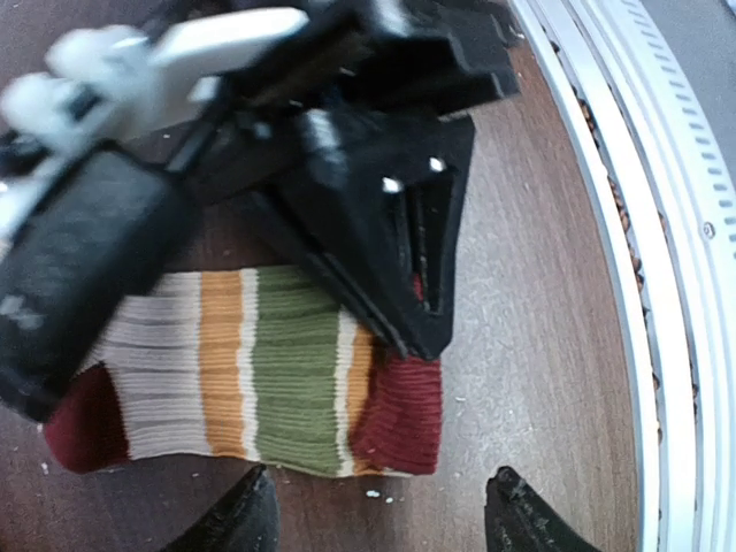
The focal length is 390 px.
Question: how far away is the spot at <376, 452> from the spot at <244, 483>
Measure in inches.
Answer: The Euclidean distance from the spot at <244, 483> to the spot at <376, 452> measures 2.3 inches.

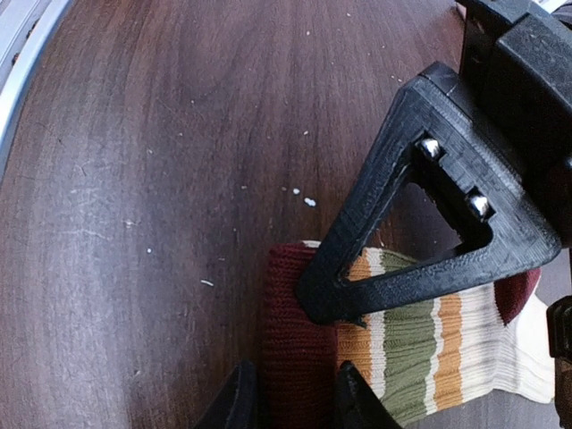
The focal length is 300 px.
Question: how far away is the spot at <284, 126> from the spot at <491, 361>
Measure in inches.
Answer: The Euclidean distance from the spot at <491, 361> to the spot at <284, 126> measures 6.8 inches.

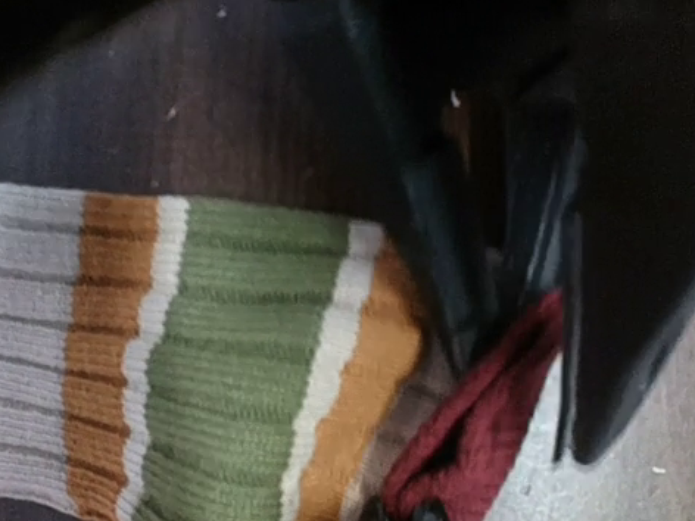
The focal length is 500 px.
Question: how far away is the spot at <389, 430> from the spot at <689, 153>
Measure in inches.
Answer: The Euclidean distance from the spot at <689, 153> to the spot at <389, 430> measures 3.3 inches.

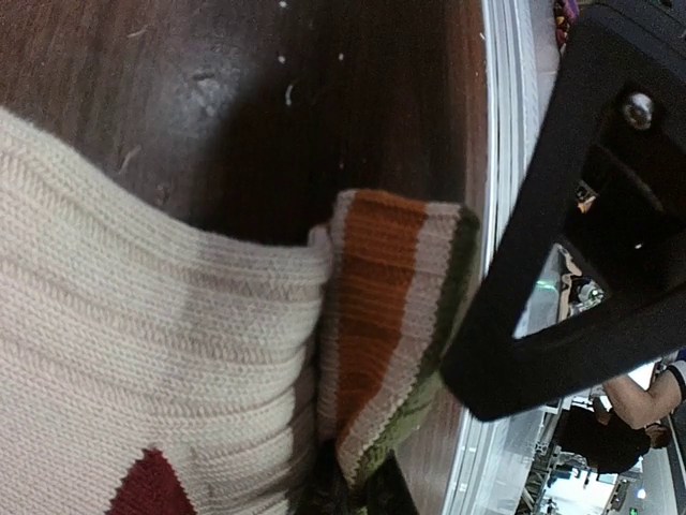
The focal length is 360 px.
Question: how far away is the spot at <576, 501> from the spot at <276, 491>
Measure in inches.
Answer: The Euclidean distance from the spot at <276, 491> to the spot at <576, 501> measures 152.7 inches.

